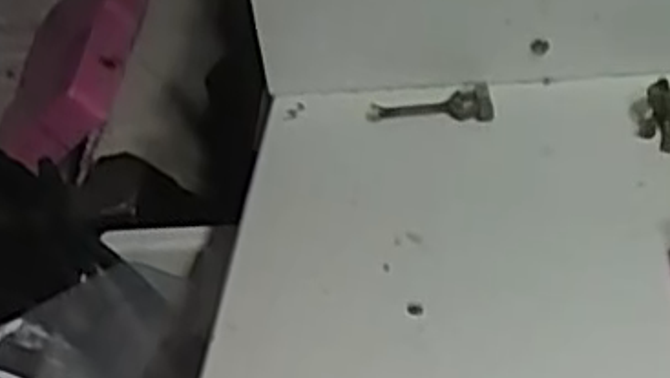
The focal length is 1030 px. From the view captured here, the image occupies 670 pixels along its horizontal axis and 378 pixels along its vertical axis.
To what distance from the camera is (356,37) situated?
386 mm

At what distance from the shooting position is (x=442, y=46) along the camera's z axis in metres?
0.38

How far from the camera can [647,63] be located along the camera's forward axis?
1.248 feet

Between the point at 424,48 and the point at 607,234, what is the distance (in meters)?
0.10

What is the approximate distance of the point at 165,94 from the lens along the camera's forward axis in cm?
57.4

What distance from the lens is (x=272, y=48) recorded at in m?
0.39

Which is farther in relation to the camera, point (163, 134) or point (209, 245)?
point (163, 134)

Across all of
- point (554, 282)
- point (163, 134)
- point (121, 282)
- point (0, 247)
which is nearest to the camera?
point (554, 282)

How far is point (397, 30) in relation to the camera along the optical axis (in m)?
0.38

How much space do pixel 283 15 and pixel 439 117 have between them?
6.7 centimetres

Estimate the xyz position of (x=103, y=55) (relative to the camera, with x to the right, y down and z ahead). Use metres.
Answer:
(-0.124, -0.071, 0.580)

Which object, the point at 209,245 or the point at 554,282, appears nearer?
the point at 554,282

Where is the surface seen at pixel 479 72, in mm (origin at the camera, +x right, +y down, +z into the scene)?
(55, -44, 391)

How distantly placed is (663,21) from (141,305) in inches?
8.59

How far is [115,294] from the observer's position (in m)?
0.39

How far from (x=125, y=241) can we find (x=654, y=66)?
8.43 inches

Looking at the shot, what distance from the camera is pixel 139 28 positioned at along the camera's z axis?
2.068ft

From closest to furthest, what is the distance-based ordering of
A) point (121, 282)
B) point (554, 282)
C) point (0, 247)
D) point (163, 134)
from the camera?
point (554, 282) → point (121, 282) → point (0, 247) → point (163, 134)

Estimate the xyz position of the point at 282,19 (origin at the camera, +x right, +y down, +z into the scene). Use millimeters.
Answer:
(-19, -61, 381)

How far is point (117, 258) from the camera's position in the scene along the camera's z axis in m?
0.40

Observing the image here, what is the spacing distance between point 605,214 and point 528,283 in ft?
0.12

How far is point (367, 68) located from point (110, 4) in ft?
0.97
